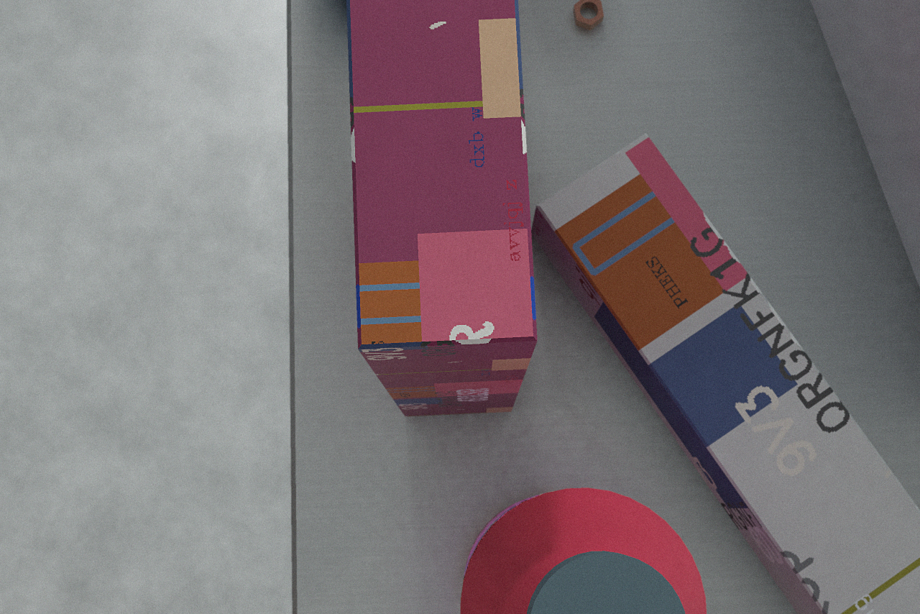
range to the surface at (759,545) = 40 cm.
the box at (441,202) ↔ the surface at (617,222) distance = 15 cm.
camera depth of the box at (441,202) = 25 cm.
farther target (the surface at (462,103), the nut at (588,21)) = The nut at (588,21).
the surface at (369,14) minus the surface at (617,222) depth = -13 cm.
